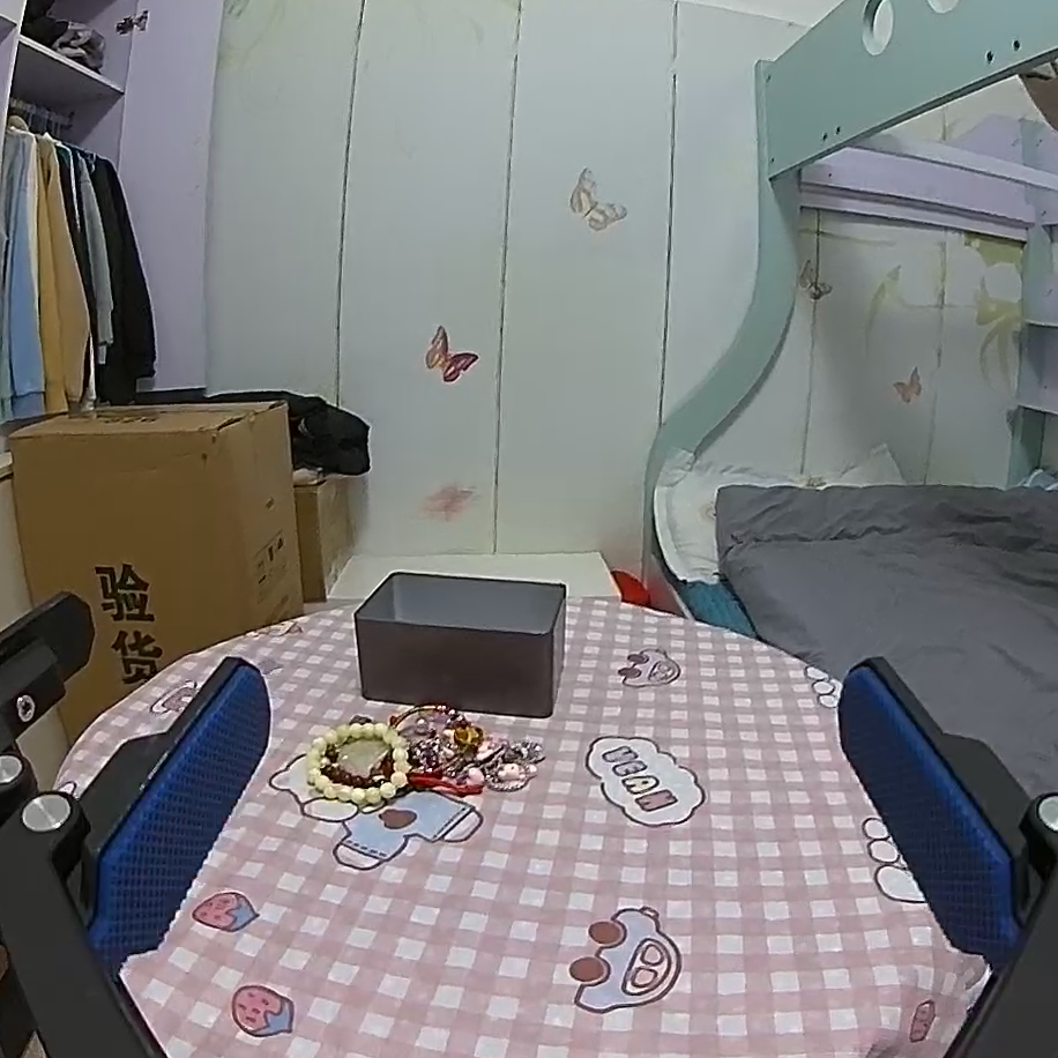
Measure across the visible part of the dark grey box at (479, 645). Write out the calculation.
Real size ≈ 14.6 cm
Edges: (357, 636), (563, 652)
Size in the image = √((563 − 357)² + (652 − 636)²) = 207 px
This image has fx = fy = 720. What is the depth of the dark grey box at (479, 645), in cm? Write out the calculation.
Distance = focal length × real size / size in the image = 720 × 14.6 / 207 = 50.8 cm
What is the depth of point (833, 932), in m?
0.266
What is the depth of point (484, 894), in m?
0.307
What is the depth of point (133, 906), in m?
0.061
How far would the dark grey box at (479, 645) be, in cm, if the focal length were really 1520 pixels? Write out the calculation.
Distance = focal length × real size / size in the image = 1520 × 14.6 / 207 = 107.2 cm
